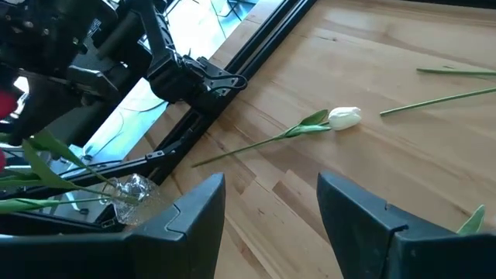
**From the camera's view, does putting your hand on the right side of the green stem at column 443, row 99 and pushing move the green stem at column 443, row 99 toward the white tulip at column 345, row 117?
A: yes
B: no**
A

**The leaf at column 470, row 227 would fall on which page of a book spread, left or right, if the image is printed mirrored?
A: right
B: left**
B

**A hand reaching in from which edge of the photo is more likely to knock the white tulip at column 345, row 117, left or right?
A: right
B: left**
A

**Turning the photo 90 degrees so its left edge becomes the bottom, would the leaf at column 470, row 227 be above or below the gripper?
A: below
B: above**
B

**If the green stem at column 443, row 99 slid sideways at a constant speed, which way, left or right, would get it out of the photo later?
A: right
B: left**
B

